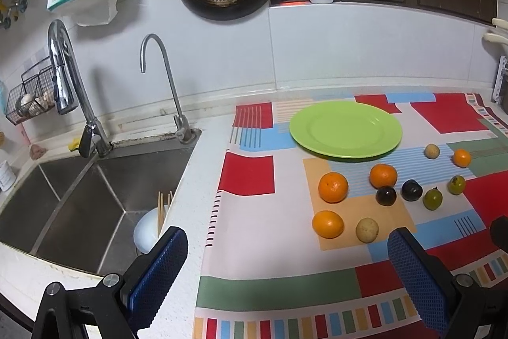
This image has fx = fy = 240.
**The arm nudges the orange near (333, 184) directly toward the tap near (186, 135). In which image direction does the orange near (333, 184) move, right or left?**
Left.

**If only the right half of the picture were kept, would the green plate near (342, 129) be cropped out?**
No.

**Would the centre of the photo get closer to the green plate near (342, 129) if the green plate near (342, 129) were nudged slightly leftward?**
Yes.

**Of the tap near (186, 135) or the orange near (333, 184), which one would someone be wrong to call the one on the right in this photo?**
The tap.

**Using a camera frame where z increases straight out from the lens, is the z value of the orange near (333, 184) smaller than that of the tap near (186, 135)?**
Yes.

